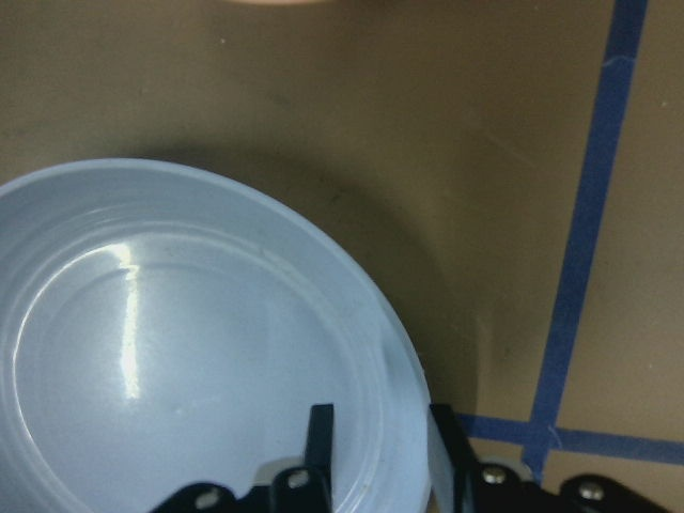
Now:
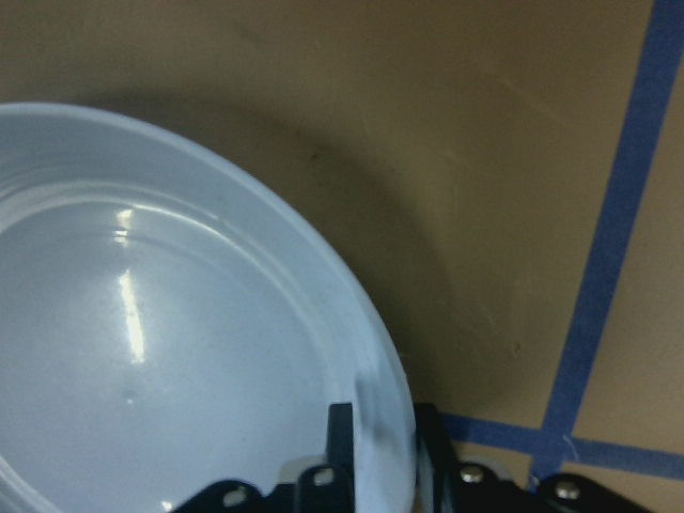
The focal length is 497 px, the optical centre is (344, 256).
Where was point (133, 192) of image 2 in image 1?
[184, 229]
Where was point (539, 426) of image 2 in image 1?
[527, 420]
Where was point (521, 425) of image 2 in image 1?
[512, 419]
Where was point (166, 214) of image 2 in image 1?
[210, 247]
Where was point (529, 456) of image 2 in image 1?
[521, 447]
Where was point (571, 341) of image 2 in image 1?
[551, 344]
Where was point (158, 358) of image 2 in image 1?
[200, 372]
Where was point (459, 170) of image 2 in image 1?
[453, 206]
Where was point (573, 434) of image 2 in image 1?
[556, 425]
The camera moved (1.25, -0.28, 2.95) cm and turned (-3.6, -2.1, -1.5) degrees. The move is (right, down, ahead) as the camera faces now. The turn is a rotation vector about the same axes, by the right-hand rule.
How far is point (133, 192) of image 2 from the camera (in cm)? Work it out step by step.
In image 1: (184, 229)
Lens distortion: small
Without the rotation = (184, 229) rotated by (3.6, 2.1, 1.5) degrees = (204, 194)
Shift in x = 204 - 133 = 71 px
Pixels from centre = 204 - 344 = -140 px
Depth = (focal length × move right - pixels from centre × move ahead) / shift = (497 × 1.25 - (-140) × 2.95) / 71 = (621.25 - (-413)) / 71 = 1034.25 / 71 = 14.6 cm
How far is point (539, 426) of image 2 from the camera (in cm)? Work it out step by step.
In image 1: (527, 420)
Lens distortion: small
Without the rotation = (527, 420) rotated by (3.6, 2.1, 1.5) degrees = (540, 393)
Shift in y = 393 - 426 = -33 px
Pixels from centre = 393 - 256 = 137 px
Depth = (focal length × move down - pixels from centre × move ahead) / shift = (497 × (-0.28) - 137 × 2.95) / (-33) = (-139.16 - 404.15) / (-33) = -543.31 / (-33) = 16.5 cm
